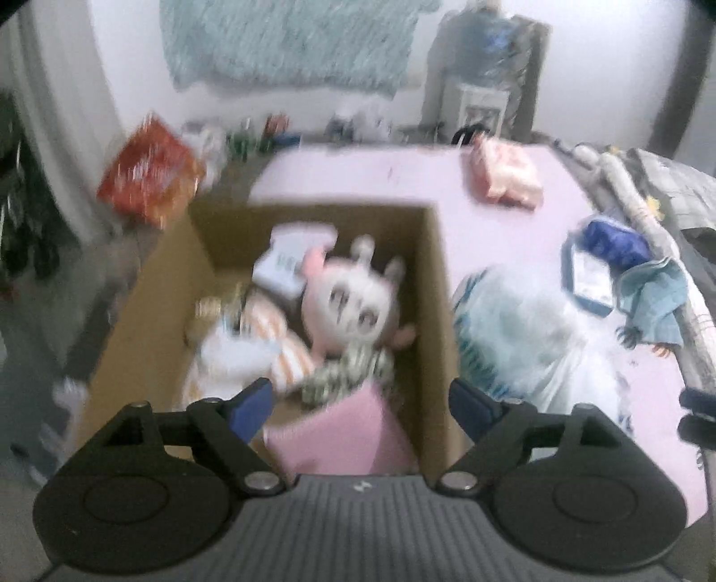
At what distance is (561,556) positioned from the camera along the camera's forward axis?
0.035m

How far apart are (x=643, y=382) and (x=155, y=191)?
64.75 inches

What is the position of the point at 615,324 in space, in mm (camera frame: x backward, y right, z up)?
(-383, 367, -21)

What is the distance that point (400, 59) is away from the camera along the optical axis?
1.417m

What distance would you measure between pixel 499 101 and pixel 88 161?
1986 millimetres

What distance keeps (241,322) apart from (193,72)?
1799mm

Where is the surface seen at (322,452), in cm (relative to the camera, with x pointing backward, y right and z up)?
(-24.9, -3.0, -11.3)

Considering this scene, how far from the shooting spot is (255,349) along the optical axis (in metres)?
0.303

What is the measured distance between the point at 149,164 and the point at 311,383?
54.54 inches

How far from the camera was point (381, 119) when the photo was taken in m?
1.609

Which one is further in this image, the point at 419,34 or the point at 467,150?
the point at 419,34

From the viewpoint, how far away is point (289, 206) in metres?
0.346

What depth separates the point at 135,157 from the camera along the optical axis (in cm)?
109.8

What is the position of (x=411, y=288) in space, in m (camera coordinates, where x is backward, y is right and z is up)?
(-0.384, 0.058, 0.024)

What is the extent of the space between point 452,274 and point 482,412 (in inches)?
13.62

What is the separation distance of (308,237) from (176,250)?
0.506 ft

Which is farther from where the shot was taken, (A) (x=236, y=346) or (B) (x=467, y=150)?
(B) (x=467, y=150)

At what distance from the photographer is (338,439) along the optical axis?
0.251 m

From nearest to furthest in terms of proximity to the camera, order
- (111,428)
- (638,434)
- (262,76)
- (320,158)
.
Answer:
(111,428) → (638,434) → (320,158) → (262,76)

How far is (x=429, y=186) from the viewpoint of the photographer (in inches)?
22.04

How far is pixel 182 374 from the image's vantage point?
34.0cm

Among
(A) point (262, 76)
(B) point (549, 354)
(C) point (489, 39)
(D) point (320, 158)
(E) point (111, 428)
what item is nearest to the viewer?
(E) point (111, 428)

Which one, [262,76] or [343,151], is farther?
[262,76]
